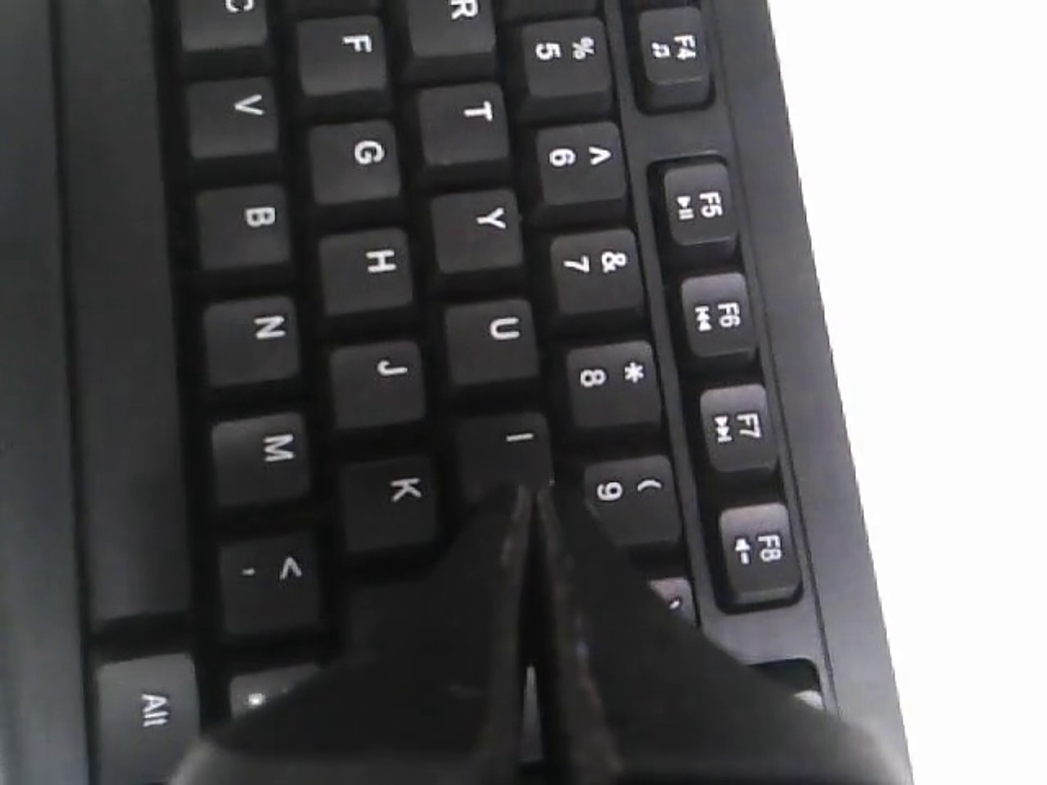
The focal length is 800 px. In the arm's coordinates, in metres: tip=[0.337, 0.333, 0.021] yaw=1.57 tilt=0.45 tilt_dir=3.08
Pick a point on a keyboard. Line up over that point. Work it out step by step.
Keyboard: at (377, 262)
Where the gripper would land: (529, 576)
Gap right in the image ≈ -0.026 m
Gap up in the image ≈ 0.049 m
Image right, in the arm's axes = (cos(yaw), sin(yaw)) = (cos(1.57), sin(1.57)) = (0.001, 1.000)
Image up, in the arm's axes = (-sin(yaw), cos(yaw)) = (-1.000, 0.001)
Move = gap right × image right + gap up × image up = -0.026 × (0.001, 1.000) + 0.049 × (-1.000, 0.001) = (-0.049, -0.026) m
New position = tip + move = (0.337, 0.333) + (-0.049, -0.026) = (0.288, 0.307) m
Distance to move = √((-0.049)² + (-0.026)²) = 0.055 m
Lined up already (within 0.02 m)? 0.055 ≥ 0.02, so no
